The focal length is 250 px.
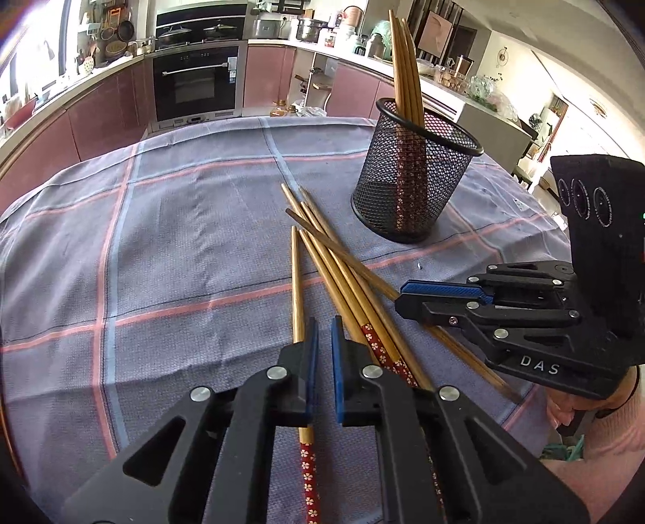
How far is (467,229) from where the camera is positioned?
229 millimetres

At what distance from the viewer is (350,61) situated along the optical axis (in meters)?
0.882

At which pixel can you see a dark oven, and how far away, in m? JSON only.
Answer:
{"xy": [196, 83], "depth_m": 1.493}

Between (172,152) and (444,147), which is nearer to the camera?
(444,147)

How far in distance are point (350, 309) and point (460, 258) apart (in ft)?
0.401

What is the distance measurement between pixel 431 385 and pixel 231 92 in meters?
2.400

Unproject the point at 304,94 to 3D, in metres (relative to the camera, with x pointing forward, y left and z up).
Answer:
(1.551, 0.149, 1.234)

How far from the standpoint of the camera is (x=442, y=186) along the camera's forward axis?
0.159 metres

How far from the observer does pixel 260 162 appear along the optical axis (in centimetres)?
23.3

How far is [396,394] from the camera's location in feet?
0.212

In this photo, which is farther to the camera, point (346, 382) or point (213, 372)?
point (213, 372)

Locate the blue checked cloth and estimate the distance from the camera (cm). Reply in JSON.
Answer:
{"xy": [182, 242], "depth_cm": 15.6}

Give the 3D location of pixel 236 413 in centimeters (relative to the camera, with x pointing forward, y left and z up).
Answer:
(5.5, 2.4, -4.1)

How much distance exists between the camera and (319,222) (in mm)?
193

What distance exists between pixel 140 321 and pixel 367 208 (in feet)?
0.607

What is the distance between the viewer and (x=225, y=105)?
1.799 metres

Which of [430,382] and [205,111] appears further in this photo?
[205,111]

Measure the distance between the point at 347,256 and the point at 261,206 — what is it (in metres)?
0.082

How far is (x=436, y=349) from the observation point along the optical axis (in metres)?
0.144
